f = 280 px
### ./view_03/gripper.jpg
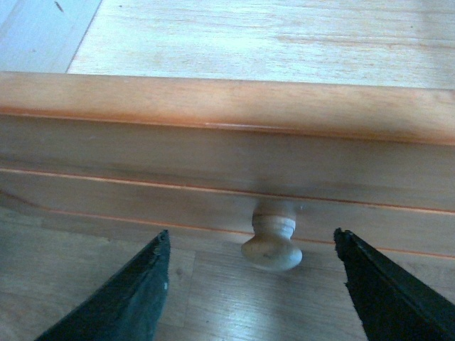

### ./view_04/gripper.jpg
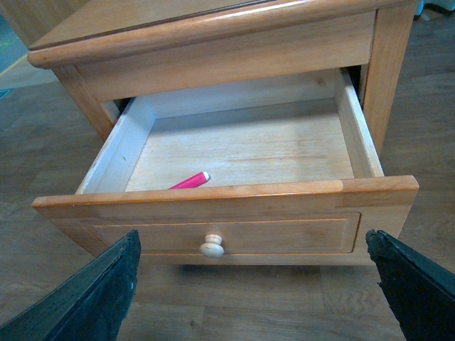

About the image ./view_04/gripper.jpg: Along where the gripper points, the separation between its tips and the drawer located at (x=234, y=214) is 0.137m.
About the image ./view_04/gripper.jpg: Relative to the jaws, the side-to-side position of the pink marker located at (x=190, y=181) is 0.063m to the left.
